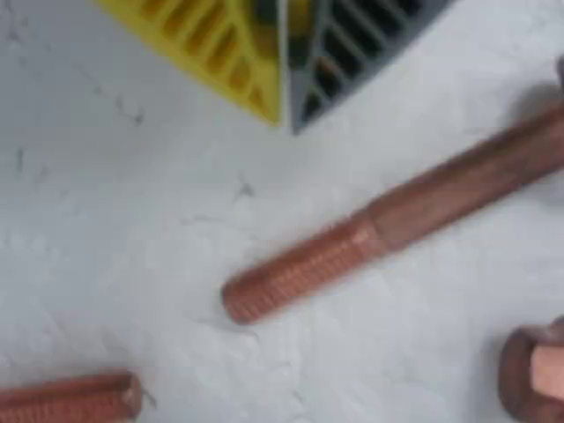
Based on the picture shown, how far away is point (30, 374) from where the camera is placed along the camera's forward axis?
0.142m

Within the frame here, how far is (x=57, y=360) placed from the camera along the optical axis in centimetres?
14.3

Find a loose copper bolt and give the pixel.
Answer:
(388, 220)

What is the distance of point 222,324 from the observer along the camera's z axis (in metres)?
0.147
